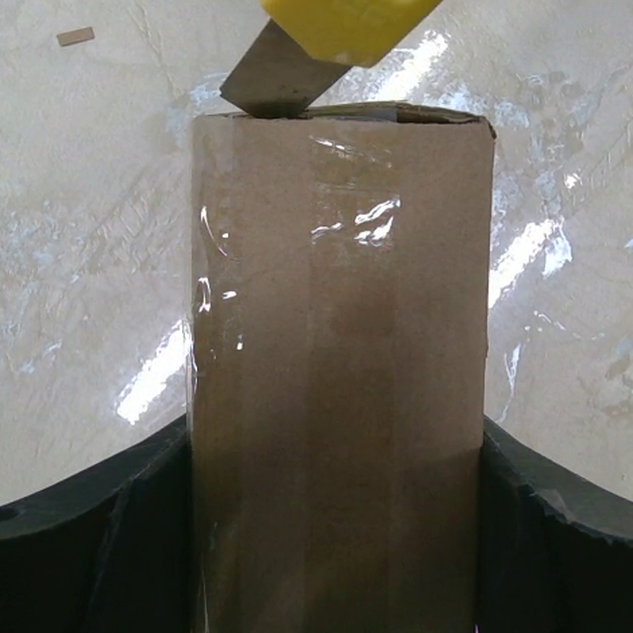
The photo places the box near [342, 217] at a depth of 4.1 inches.
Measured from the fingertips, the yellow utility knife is 3.8 inches away.
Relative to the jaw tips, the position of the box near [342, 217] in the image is higher.
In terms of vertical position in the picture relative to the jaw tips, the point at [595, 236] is further up.
